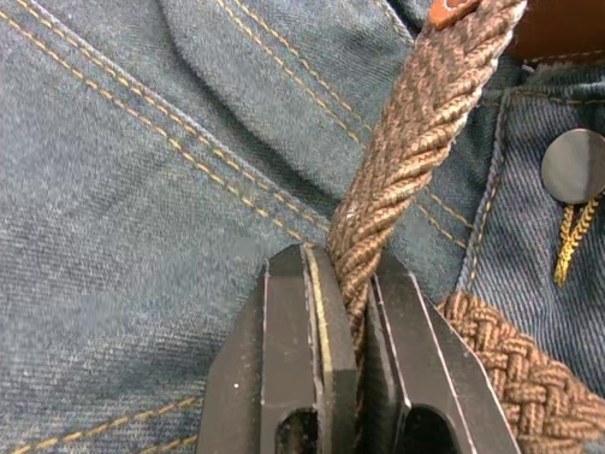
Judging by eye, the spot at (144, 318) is 4 inches from the camera.
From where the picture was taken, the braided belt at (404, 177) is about 3 inches away.
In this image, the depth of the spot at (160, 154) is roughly 4 inches.
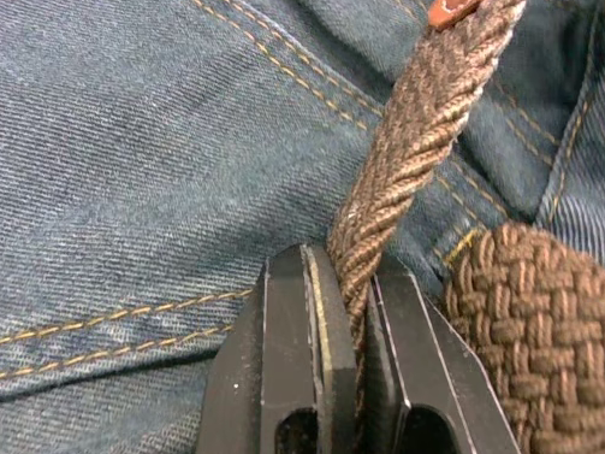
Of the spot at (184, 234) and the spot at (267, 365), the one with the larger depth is the spot at (184, 234).
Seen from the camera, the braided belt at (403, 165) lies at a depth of 3 inches.
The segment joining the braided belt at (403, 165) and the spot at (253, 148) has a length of 2 inches.
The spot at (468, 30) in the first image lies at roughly 3 inches from the camera.
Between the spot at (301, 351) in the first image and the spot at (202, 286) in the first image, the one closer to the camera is the spot at (301, 351) in the first image.
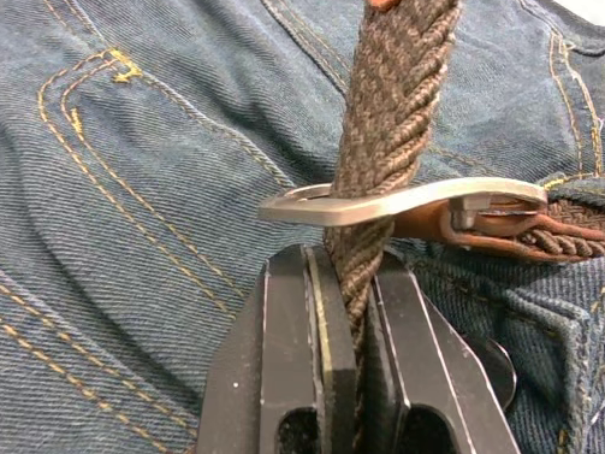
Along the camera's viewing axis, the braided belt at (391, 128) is 3 inches out.
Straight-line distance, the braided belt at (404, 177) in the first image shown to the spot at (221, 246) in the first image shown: 2 inches.
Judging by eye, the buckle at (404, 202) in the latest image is 3 inches from the camera.
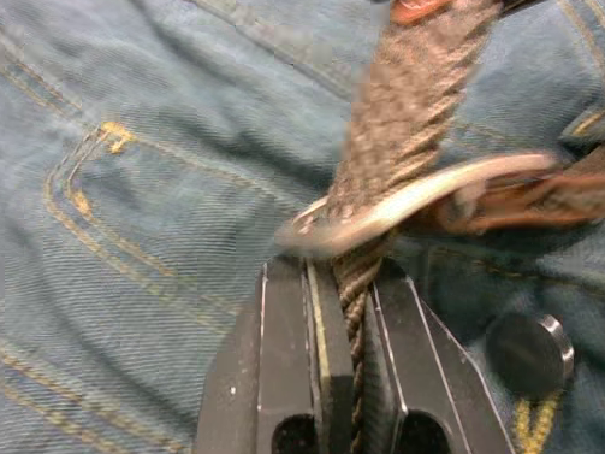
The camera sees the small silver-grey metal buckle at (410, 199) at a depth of 3 inches.
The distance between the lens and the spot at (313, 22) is 8 inches.
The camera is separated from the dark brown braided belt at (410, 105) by 3 inches.
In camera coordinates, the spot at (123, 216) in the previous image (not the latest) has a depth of 4 inches.
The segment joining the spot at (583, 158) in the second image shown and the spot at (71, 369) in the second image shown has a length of 4 inches.
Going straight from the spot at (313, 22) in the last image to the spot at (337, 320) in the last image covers 7 inches.
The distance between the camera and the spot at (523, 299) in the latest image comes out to 3 inches.
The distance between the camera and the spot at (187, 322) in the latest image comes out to 4 inches.
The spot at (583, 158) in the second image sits 4 inches from the camera.
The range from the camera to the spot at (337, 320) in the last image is 3 inches.
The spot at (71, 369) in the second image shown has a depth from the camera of 3 inches.
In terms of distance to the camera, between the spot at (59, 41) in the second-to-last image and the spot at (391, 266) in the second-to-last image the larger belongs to the spot at (59, 41) in the second-to-last image.
